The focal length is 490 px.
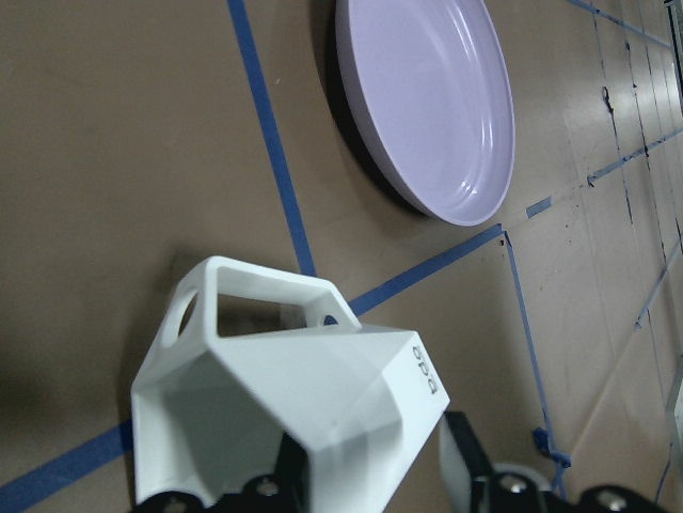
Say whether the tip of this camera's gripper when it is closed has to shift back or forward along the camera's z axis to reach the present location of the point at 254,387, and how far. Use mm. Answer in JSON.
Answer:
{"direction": "back", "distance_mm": 20}

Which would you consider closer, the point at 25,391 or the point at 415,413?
the point at 25,391

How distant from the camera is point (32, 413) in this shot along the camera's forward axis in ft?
0.492

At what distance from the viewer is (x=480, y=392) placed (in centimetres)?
36.3

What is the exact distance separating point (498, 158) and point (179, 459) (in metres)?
0.313

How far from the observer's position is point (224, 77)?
21.9 centimetres

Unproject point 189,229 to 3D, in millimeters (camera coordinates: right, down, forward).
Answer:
(-63, -11, 198)

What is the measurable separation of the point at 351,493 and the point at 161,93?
6.37 inches

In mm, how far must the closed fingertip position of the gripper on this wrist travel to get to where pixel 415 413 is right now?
30

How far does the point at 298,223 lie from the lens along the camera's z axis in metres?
0.243

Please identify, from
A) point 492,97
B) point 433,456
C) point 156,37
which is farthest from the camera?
point 492,97

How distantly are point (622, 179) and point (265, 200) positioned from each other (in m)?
0.743

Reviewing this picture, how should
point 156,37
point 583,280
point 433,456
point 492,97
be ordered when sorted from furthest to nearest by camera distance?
1. point 583,280
2. point 492,97
3. point 433,456
4. point 156,37

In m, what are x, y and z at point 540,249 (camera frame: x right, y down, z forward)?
(0.190, -0.006, 0.483)

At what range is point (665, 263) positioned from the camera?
3.280 ft

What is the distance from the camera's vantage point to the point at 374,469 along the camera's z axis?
159mm

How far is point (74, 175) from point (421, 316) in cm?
21.4

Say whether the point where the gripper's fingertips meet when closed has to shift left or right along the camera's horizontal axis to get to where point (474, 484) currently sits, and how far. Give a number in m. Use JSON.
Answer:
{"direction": "right", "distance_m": 0.019}

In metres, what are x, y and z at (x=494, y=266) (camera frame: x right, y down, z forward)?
(0.121, 0.009, 0.403)

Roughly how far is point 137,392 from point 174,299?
0.115 ft

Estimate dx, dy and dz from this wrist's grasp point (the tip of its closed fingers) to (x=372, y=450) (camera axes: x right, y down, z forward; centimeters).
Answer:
(-0.3, 0.5, 0.0)

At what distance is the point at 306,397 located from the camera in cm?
15.0

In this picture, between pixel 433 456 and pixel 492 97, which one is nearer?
pixel 433 456

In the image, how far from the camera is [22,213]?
154 millimetres

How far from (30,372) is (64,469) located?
33 mm

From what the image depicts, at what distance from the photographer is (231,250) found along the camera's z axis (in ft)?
0.696

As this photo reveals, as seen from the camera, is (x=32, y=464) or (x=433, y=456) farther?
(x=433, y=456)
